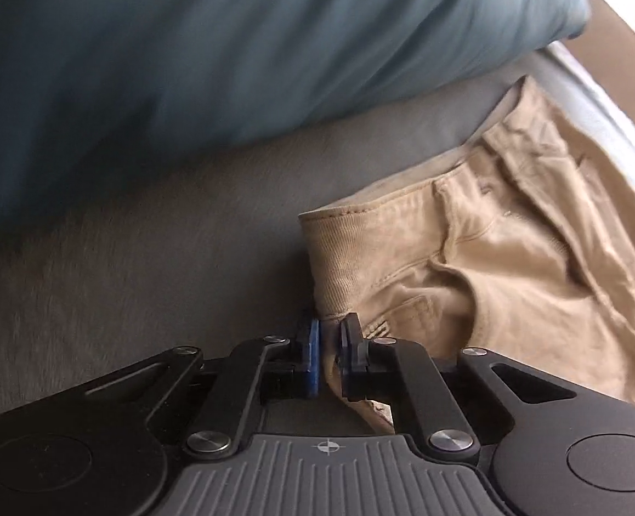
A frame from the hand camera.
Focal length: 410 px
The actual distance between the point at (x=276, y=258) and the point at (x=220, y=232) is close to 28 millimetres.
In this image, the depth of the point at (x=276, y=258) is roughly 189 millimetres.
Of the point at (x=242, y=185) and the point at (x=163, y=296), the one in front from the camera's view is the point at (x=163, y=296).
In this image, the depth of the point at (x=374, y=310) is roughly 175 millimetres.
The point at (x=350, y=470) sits 61 millimetres from the camera.
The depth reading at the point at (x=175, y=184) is 186 millimetres.
